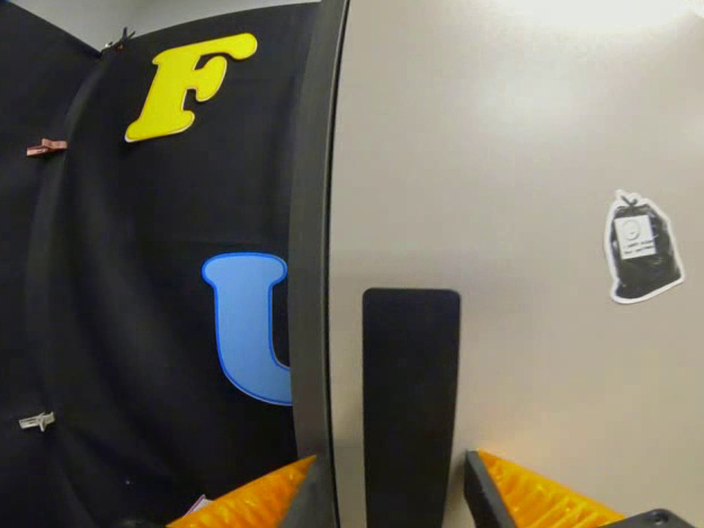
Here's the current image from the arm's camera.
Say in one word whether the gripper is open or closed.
Open

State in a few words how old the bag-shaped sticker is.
Can't tell from the photo

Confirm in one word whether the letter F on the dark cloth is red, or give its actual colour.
Yellow

the surface at x=523, y=148 further than 20 centimetres from cam
Yes or no?
no

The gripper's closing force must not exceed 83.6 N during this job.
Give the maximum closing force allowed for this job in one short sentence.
The maximum closing force is 83.6 N.

